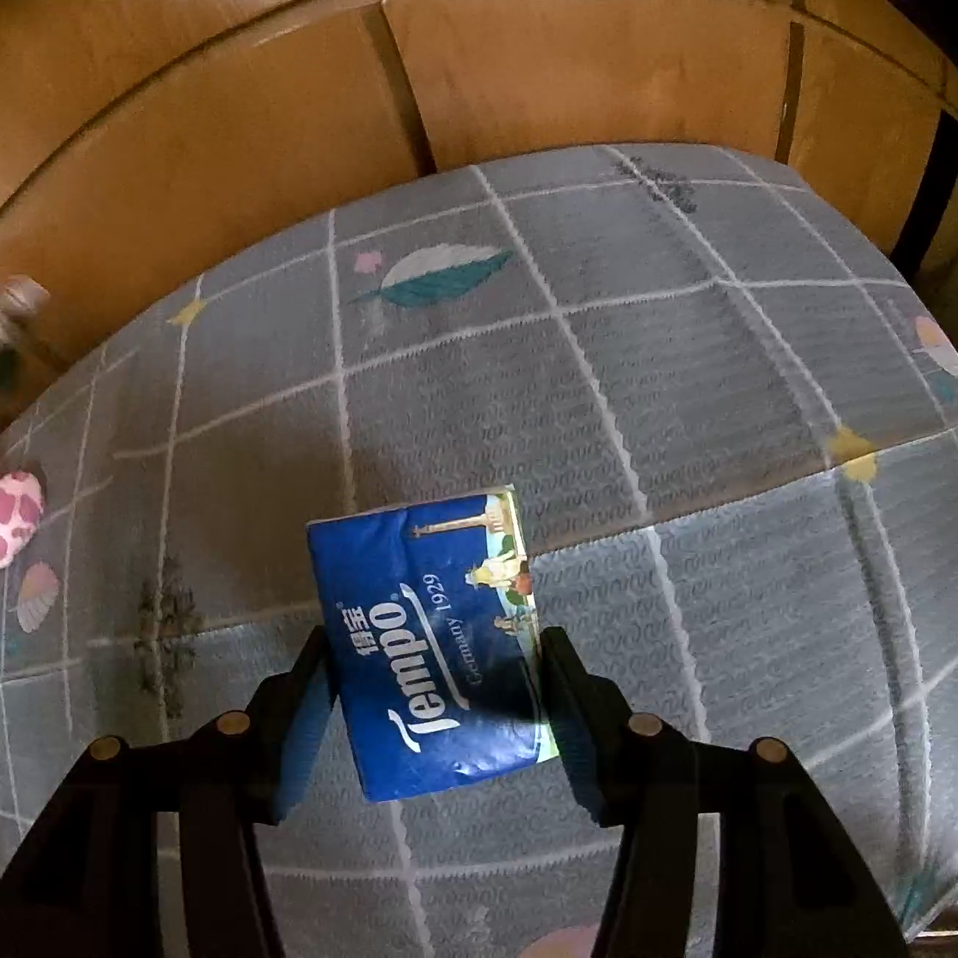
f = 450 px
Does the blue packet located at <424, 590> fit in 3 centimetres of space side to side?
No
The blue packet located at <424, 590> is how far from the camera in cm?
10.1 centimetres
